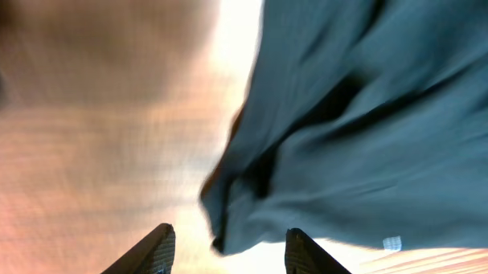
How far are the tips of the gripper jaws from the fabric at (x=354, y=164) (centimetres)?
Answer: 12 cm
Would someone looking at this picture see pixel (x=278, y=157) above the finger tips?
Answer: yes
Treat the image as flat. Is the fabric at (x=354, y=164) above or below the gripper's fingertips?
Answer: above
